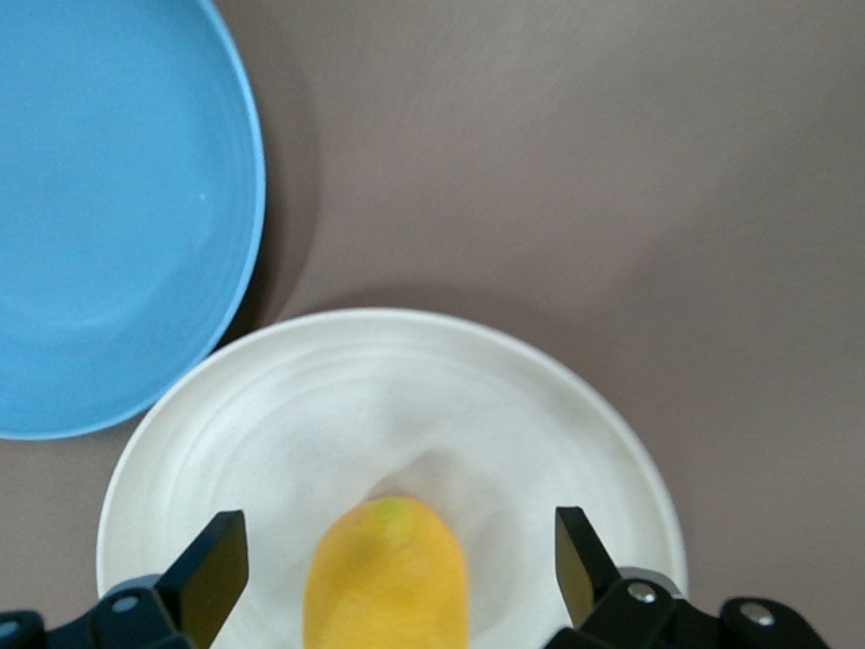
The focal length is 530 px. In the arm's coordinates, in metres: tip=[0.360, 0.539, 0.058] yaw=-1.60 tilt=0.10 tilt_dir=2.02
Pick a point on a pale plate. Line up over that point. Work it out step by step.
Pale plate: pixel (272, 448)
Where the gripper would land: (418, 454)
Offset right in the image ≈ -0.060 m
Offset up in the image ≈ 0.002 m
Image right, in the arm's axes = (cos(yaw), sin(yaw)) = (cos(-1.60), sin(-1.60)) = (-0.029, -1.000)
Image up, in the arm's axes = (-sin(yaw), cos(yaw)) = (1.000, -0.029)
Move = offset right × image right + offset up × image up = -0.060 × (-0.029, -1.000) + 0.002 × (1.000, -0.029) = (0.004, 0.060) m
Target = tip + move = (0.360, 0.539) + (0.004, 0.060) = (0.364, 0.599) m
Length of the move = √(0.004² + 0.060²) = 0.060 m
Lined up before moving (within 0.02 m)? 0.060 ≥ 0.02, so no
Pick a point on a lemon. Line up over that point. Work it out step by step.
Lemon: pixel (388, 575)
Where the gripper would land: (418, 454)
Offset right in the image ≈ -0.005 m
Offset up in the image ≈ -0.024 m
Image right, in the arm's axes = (cos(yaw), sin(yaw)) = (cos(-1.60), sin(-1.60)) = (-0.029, -1.000)
Image up, in the arm's axes = (-sin(yaw), cos(yaw)) = (1.000, -0.029)
Move = offset right × image right + offset up × image up = -0.005 × (-0.029, -1.000) + (-0.024) × (1.000, -0.029) = (-0.024, 0.006) m
Target = tip + move = (0.360, 0.539) + (-0.024, 0.006) = (0.336, 0.545) m
Length of the move = √((-0.024)² + 0.006²) = 0.025 m
Lined up before moving (within 0.02 m)? 0.025 ≥ 0.02, so no
